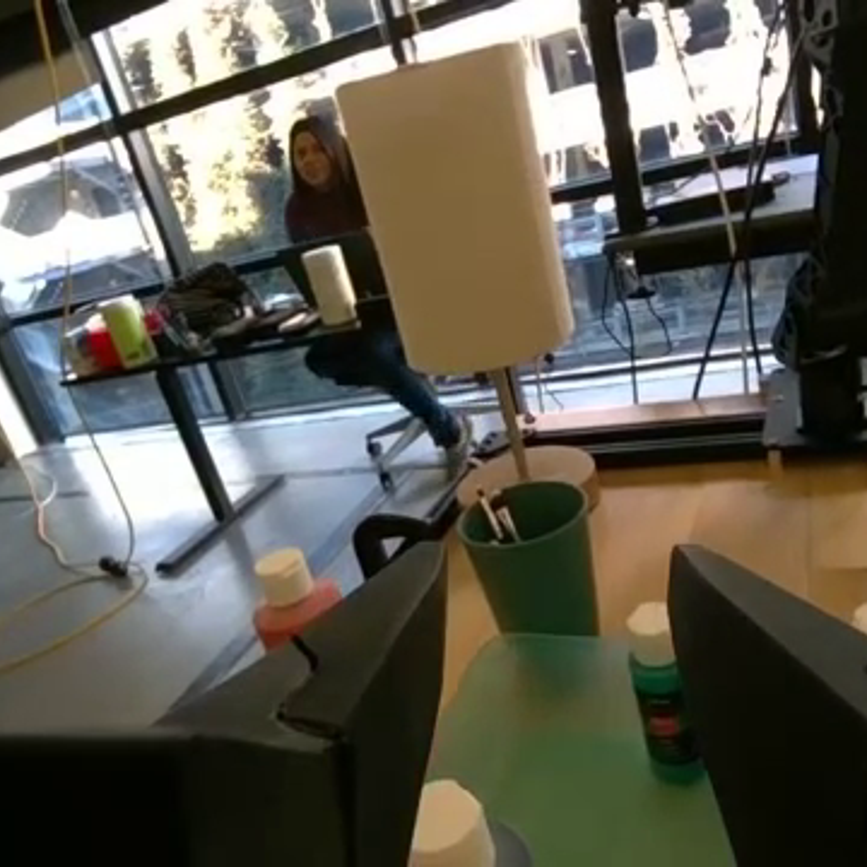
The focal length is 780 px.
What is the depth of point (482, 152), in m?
0.598
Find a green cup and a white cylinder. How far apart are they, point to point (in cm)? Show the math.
Green cup: at (533, 569), depth ≈ 47.3 cm
White cylinder: at (328, 278), depth ≈ 225.4 cm
Offset in the image plane ≈ 72.9 cm
Depth offset = 225.4 − 47.3 = 178.1 cm
Distance = √(offset in the image plane² + depth offset²) = √(72.9² + 178.1²) = 192.4 cm
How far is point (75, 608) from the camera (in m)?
2.792
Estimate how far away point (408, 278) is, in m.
0.656
